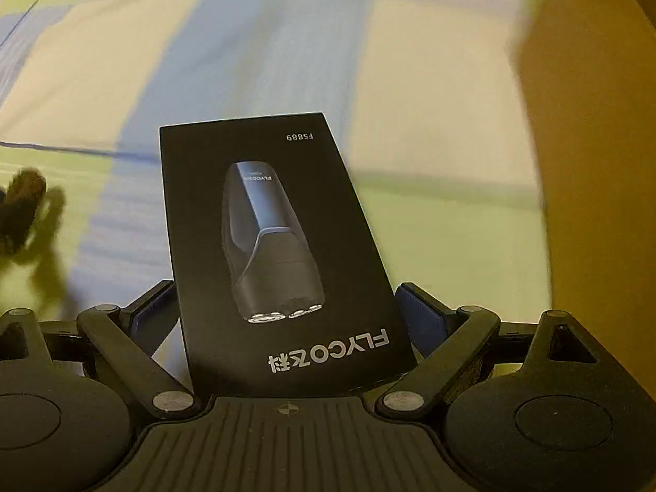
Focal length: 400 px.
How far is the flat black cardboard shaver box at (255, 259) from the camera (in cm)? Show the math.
Real size: about 6.7 cm
Endpoints: (173, 273), (373, 241)
Size in the image = sqrt((373 - 173)^2 + (273 - 241)^2) = 203 px
Depth = focal length * real size / size in the image = 400 * 6.7 / 203 = 13.2 cm
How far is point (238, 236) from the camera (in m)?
0.13
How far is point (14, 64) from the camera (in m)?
0.29
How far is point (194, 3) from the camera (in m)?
0.30
